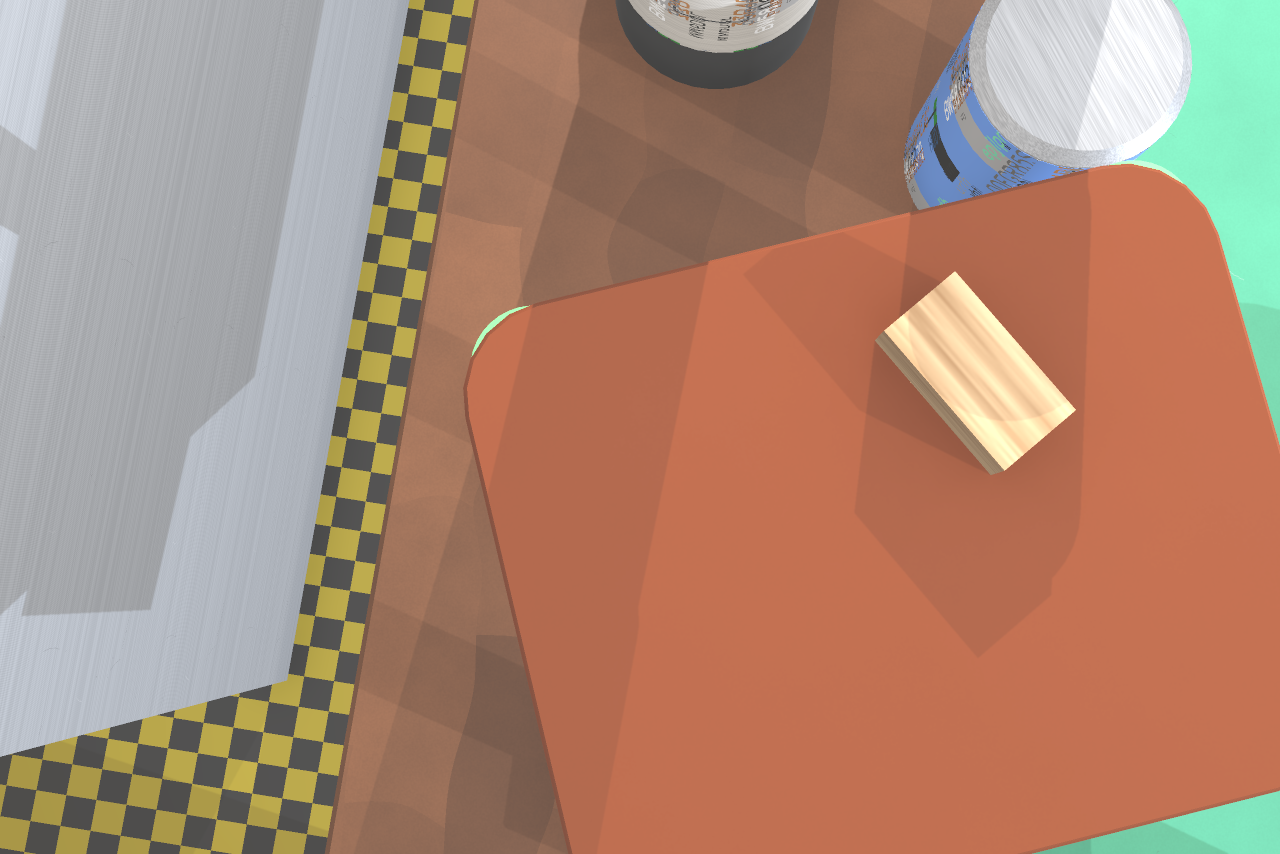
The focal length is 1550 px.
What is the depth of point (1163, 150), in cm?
57.7
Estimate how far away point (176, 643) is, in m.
1.000
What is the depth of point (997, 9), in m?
0.456
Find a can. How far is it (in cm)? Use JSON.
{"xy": [1048, 95], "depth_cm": 45.4}
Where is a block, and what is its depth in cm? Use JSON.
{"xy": [974, 374], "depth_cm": 34.6}
